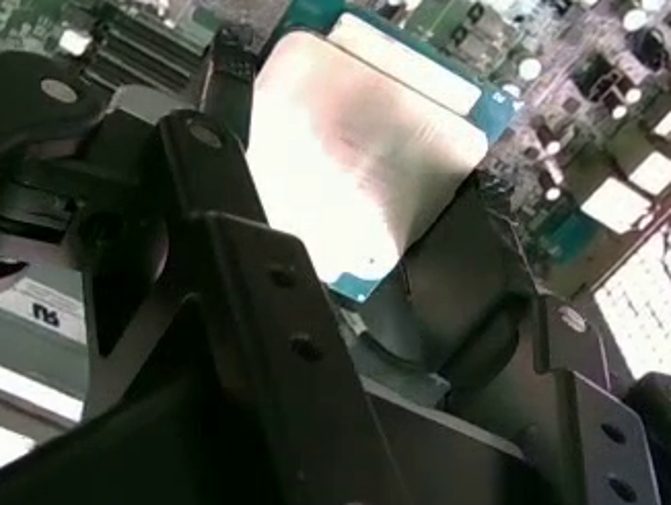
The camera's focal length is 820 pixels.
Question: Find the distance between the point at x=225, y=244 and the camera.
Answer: approximately 86 millimeters

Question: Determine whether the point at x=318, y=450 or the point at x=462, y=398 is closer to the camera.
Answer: the point at x=318, y=450

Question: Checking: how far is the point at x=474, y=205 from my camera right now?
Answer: approximately 146 millimeters

